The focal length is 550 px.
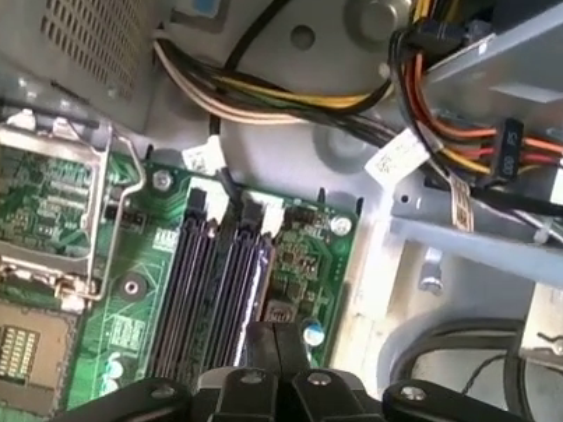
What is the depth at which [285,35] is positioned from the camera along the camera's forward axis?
0.222m

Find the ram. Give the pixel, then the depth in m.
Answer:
(254,273), 0.210 m

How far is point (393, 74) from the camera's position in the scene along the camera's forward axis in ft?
0.554

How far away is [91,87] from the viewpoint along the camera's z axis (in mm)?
128

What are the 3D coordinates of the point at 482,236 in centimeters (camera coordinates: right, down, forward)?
(5.2, 0.7, 14.7)

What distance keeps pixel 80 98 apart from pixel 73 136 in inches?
2.49

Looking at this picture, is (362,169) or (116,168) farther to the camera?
(362,169)

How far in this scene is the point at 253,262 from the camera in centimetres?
21.1

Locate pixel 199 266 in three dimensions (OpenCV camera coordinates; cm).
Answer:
(-3.1, 2.1, 20.9)

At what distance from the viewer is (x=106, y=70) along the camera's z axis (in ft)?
0.450

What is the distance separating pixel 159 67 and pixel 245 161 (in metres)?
0.051

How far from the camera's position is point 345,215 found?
221 millimetres

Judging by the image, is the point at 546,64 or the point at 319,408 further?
the point at 546,64

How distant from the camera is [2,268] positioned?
200 millimetres

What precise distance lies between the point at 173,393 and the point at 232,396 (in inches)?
0.47

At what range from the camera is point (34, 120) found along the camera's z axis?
0.585 feet

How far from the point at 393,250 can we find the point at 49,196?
13.8 centimetres
